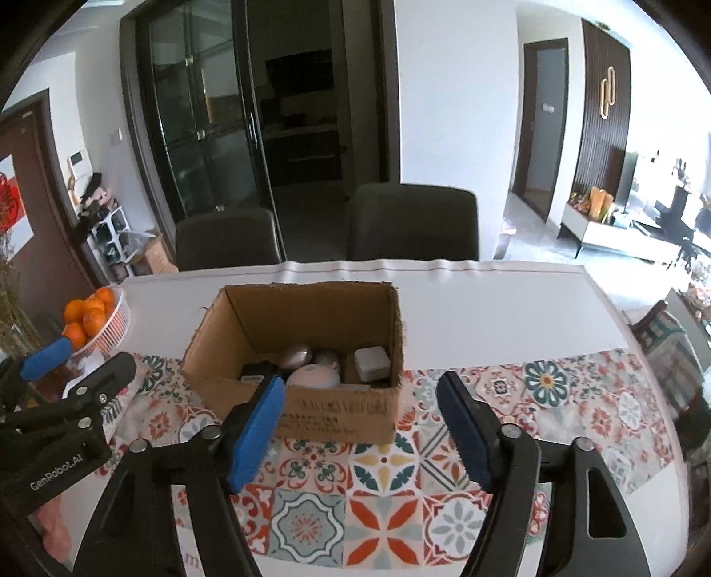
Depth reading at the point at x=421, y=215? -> 720 mm.
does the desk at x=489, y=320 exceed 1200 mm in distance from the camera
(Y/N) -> N.
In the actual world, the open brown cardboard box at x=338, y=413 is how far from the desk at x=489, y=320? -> 352 mm.
